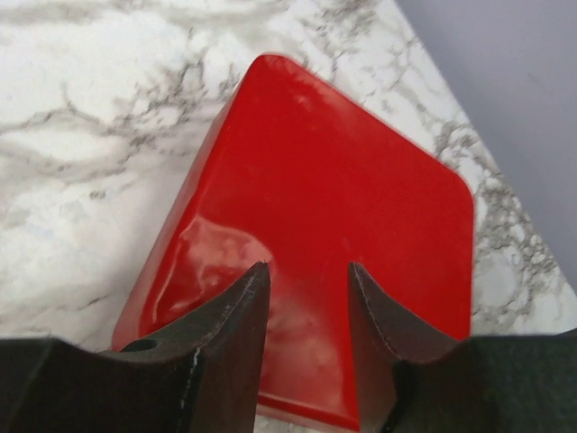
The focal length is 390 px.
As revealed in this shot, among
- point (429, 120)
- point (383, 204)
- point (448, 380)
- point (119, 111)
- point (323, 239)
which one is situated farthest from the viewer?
point (429, 120)

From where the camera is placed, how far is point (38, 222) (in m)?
0.199

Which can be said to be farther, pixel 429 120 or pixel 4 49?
pixel 429 120

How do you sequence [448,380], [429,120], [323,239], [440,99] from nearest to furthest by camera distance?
[448,380]
[323,239]
[429,120]
[440,99]

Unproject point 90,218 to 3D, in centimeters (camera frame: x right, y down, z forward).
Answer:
(-10.1, 0.1, 21.1)

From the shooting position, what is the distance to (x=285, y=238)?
0.184 meters

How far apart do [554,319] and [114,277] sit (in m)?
0.454

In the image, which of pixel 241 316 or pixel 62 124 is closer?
pixel 241 316

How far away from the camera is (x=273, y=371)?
161 mm

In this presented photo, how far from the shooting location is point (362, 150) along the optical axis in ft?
0.736

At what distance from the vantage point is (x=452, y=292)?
218 millimetres

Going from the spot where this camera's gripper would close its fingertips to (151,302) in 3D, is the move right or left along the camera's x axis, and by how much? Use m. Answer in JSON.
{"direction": "left", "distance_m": 0.057}

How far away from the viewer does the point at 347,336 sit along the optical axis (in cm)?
18.1

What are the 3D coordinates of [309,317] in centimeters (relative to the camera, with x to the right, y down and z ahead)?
(1.0, 4.5, 17.5)

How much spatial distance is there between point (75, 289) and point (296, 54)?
252 millimetres

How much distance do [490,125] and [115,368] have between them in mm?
537

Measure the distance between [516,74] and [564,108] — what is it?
0.229ft

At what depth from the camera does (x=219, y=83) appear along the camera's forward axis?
0.938 feet

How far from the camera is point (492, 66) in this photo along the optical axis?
463 mm

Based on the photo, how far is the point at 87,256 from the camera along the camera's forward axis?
0.204 metres

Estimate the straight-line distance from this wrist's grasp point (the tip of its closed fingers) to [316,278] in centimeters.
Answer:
3.7

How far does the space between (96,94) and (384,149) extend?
6.73 inches

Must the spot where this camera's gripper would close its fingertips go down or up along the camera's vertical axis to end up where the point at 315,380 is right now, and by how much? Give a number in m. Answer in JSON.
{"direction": "down", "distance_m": 0.051}

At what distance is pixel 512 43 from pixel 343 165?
1.208 ft

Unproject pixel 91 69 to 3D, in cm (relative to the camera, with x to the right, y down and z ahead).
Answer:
(-11.5, -8.6, 24.0)

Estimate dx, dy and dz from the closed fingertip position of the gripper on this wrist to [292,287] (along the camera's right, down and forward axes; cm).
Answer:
(-0.5, 1.1, 2.8)

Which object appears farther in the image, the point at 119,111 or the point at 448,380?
the point at 119,111
